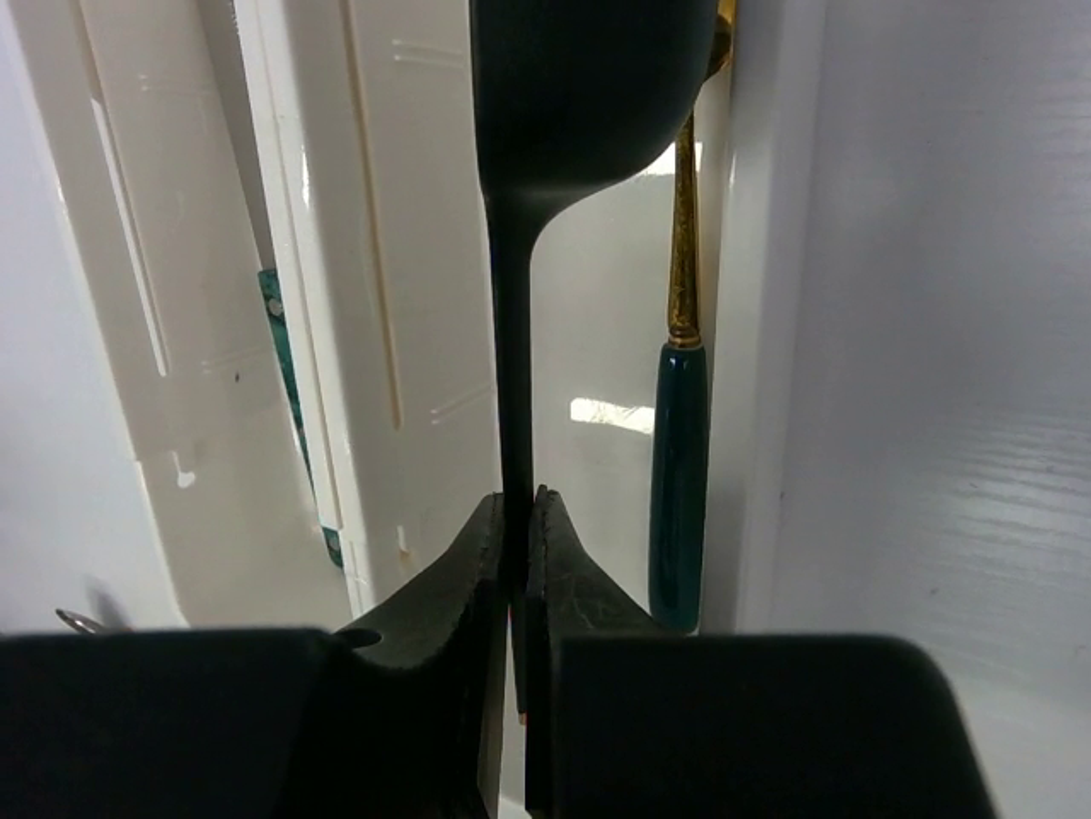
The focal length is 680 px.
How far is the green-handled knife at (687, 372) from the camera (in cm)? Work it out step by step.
Real size ~ 1.1 cm
Edge pixels: (658, 371), (706, 373)
Size in the image = sqrt((706 - 658)**2 + (373 - 371)**2) = 48 px
Depth = focal length * real size / size in the image = 680 * 1.1 / 48 = 15.6 cm
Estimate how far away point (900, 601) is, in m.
0.165
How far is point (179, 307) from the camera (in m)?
0.215
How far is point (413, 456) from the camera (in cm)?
17.5
